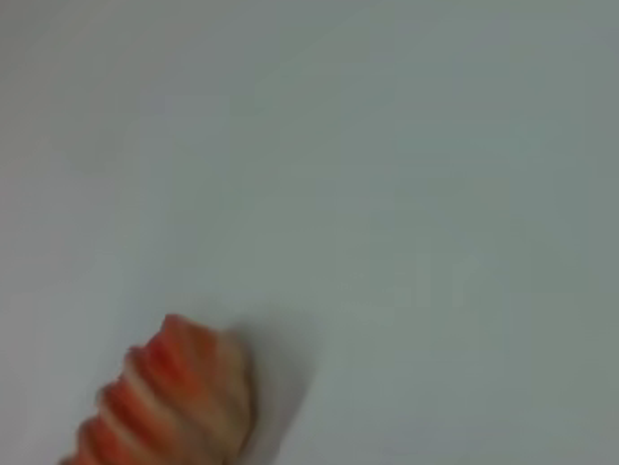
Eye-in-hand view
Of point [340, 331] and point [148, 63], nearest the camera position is point [340, 331].
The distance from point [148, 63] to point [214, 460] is 24.8 cm.
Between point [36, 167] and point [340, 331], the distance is 28.1 cm.
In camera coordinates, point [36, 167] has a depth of 60.9 cm.
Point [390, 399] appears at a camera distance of 35.7 cm.
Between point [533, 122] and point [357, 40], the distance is 11.2 cm.
